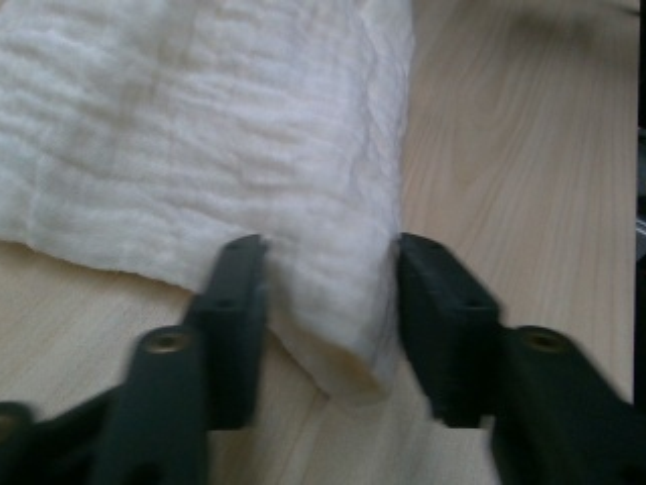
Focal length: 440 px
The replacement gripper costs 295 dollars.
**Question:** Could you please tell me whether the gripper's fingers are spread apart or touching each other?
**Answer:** Spread apart

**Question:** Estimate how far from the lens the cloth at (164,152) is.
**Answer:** 0.11 metres

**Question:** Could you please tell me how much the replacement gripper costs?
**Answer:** 295 dollars

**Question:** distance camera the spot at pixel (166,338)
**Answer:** 0.07 metres

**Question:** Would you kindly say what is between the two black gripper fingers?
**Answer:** A corner of the white cloth

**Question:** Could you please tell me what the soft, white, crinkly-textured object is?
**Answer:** A cloth

